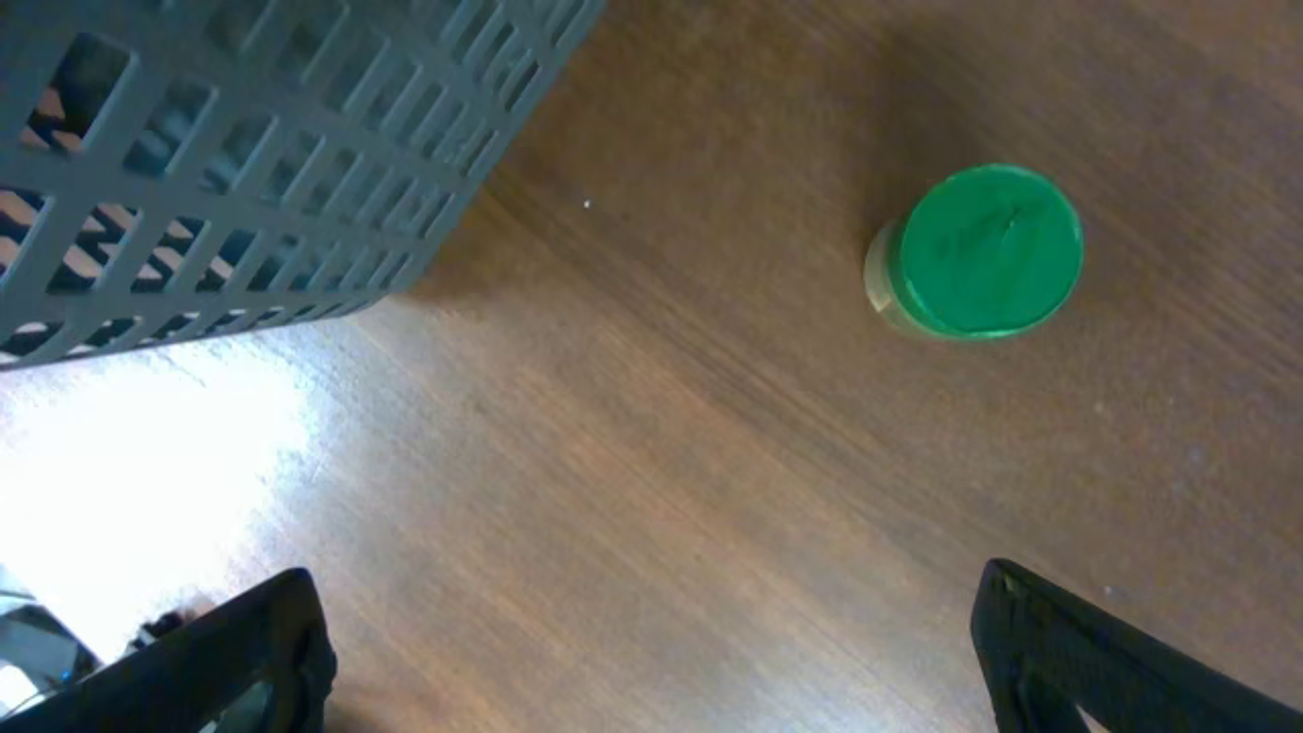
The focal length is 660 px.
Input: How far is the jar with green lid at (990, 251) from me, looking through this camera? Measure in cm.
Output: 25.1 cm
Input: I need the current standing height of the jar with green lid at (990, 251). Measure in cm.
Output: 8.7 cm
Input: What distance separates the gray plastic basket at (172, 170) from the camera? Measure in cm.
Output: 16.1 cm
